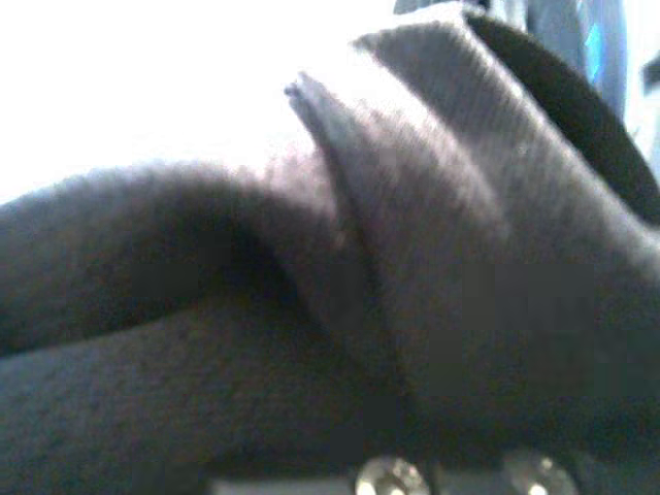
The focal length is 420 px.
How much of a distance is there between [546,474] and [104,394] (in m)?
0.073

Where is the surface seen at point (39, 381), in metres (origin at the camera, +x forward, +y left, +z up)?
(0.068, 0.048, -0.023)

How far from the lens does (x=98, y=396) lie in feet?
0.222

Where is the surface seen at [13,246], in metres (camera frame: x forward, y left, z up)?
(0.063, 0.048, -0.001)

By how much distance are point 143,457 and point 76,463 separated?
0.40 inches

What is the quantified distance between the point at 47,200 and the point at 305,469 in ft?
0.184

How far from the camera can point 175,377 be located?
6.9cm

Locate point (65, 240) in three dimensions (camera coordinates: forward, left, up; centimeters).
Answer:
(6.6, 4.2, 0.0)

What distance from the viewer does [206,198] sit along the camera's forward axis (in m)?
0.067

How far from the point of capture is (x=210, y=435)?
69mm

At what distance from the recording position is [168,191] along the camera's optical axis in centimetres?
6.6

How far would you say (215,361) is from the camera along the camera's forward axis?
7.0cm

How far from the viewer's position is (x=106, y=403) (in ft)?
0.221

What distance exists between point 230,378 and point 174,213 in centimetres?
2.9

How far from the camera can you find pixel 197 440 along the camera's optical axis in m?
0.069

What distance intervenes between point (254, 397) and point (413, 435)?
0.093 ft

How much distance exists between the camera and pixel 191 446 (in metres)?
0.068
